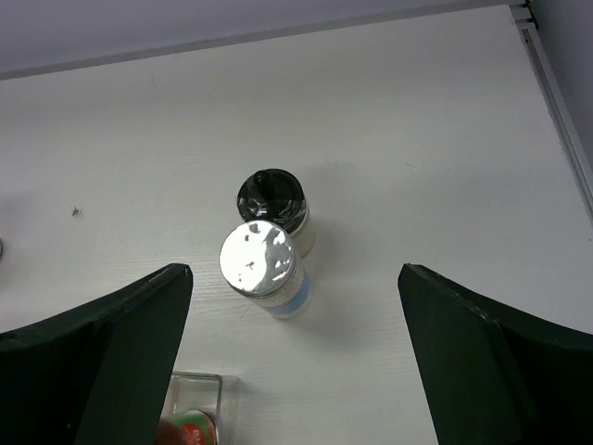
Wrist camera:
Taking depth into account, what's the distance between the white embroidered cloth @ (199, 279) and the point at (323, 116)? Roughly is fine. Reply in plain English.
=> This photo doesn't show any white embroidered cloth.
